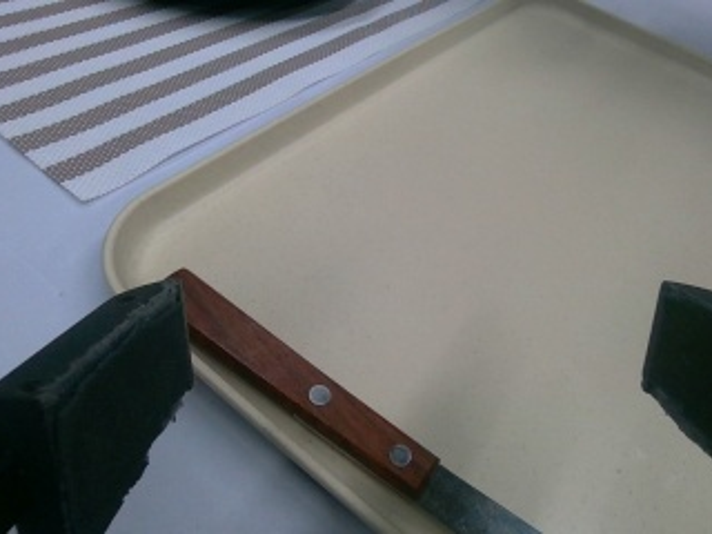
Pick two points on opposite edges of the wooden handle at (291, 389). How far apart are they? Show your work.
Physical span ≈ 1.4 cm
Edge pixels: (281, 404), (310, 365)
Apparent span = √((310 - 281)² + (404 - 365)²) = 49 px
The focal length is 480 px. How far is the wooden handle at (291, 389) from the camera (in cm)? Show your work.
Depth = focal length × physical span / apparent span = 480 × 1.4 / 49 = 13.7 cm
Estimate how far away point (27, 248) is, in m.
0.163
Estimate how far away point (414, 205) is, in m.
0.207
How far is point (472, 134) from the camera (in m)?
0.246
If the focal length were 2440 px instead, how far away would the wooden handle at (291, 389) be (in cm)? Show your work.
Depth = focal length × physical span / apparent span = 2440 × 1.4 / 49 = 69.7 cm
